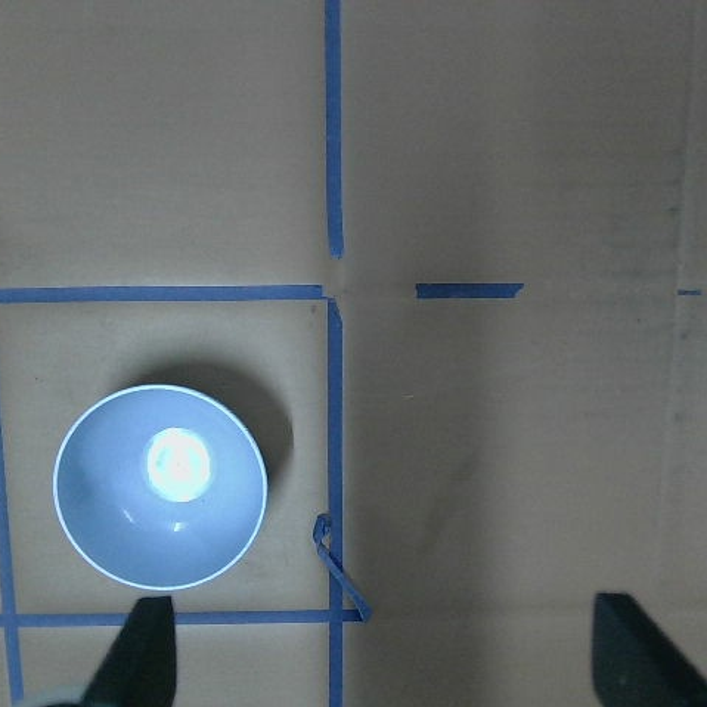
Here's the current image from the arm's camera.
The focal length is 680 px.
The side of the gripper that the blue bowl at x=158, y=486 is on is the left.
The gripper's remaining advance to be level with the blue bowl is 31.4 cm.
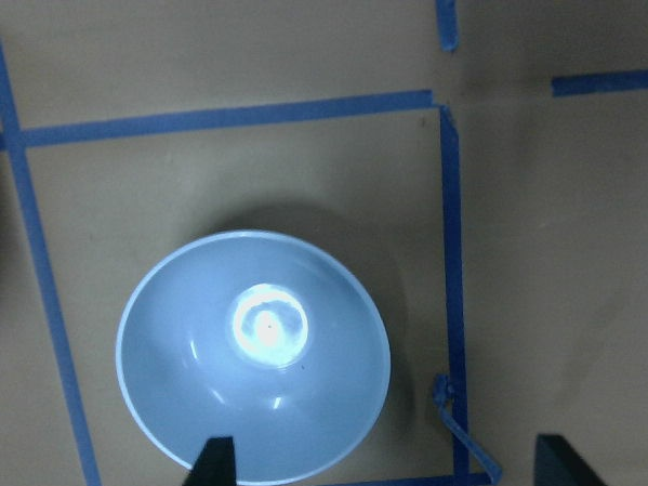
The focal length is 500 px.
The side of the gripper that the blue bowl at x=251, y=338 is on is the left.
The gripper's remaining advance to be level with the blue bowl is 13.7 cm.
